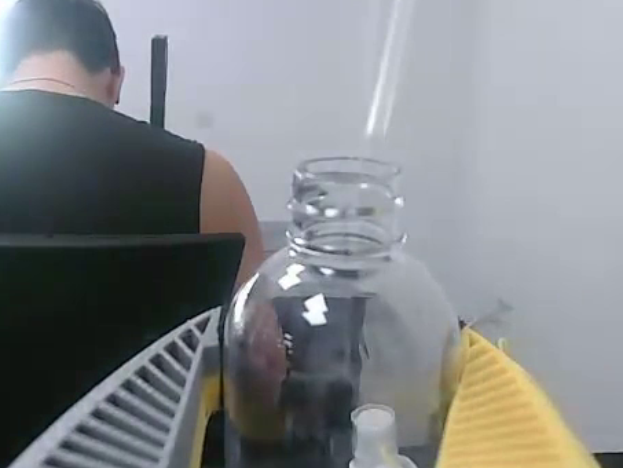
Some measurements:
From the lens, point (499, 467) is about 0.3 ft away.
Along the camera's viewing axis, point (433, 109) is 6.3 ft out.
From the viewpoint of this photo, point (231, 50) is 6.6 ft away.
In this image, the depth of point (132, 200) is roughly 2.2 ft.
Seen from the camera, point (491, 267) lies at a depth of 5.6 ft.
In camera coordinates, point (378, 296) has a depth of 0.4 ft.
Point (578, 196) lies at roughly 4.4 ft from the camera.
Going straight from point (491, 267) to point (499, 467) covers 5.5 ft.
